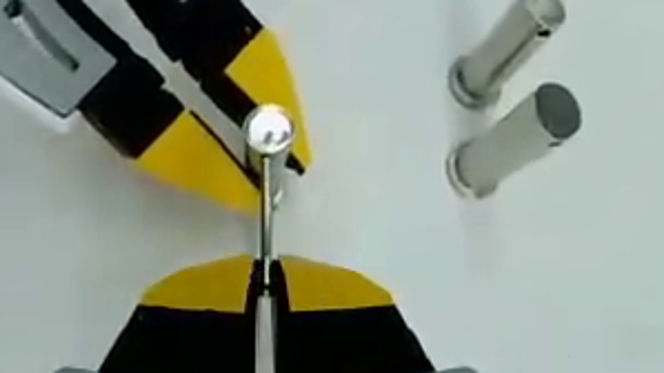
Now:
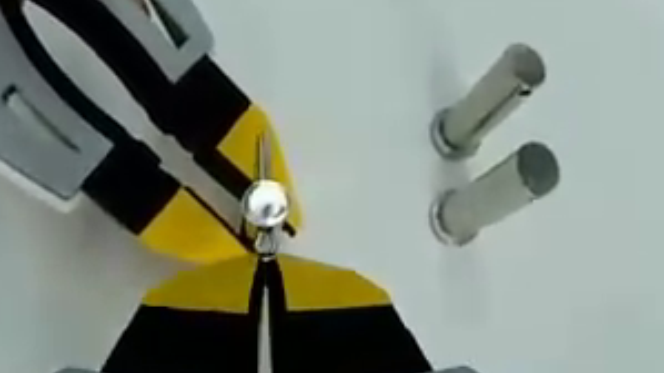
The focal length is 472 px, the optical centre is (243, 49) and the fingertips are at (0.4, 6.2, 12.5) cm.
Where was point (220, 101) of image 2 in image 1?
[230, 22]
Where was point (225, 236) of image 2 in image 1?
[229, 166]
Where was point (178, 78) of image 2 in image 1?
out of view
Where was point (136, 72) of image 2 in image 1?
out of view
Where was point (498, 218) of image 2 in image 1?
[518, 167]
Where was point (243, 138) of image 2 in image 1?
[252, 62]
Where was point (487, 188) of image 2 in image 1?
[506, 138]
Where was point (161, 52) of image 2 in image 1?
out of view
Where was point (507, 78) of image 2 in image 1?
[525, 17]
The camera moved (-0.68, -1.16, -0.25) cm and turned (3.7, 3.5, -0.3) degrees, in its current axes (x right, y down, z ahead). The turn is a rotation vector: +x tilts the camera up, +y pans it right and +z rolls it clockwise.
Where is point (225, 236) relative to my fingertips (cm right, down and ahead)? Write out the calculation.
Same point in image 1: (229, 166)
Lens distortion: too large to triangulate
Depth ≈ 13.4 cm
Right of the camera ≈ -0.5 cm
Down from the camera ≈ 5.6 cm
Offset = (right, down, depth) - fingertips = (-0.5, 5.6, 13.4) - (0.4, 6.2, 12.5) = (-0.9, -0.6, 0.9) cm
Between the fingers? maybe
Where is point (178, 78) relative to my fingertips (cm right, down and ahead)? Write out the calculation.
Same point in image 1: out of view, so can't triangulate
Depth ≈ 14.2 cm
Right of the camera = (x - centre x) × depth / focal length = (178 - 243) × 14.2 / 472 = -2.0 cm
Down from the camera = (y - centre y) × depth / focal length = (78 - 49) × 14.2 / 472 = 0.9 cm
Offset = (right, down, depth) - fingertips = (-2.0, 0.9, 14.2) - (0.4, 6.2, 12.5) = (-2.4, -5.3, 1.7) cm
Between the fingers? no
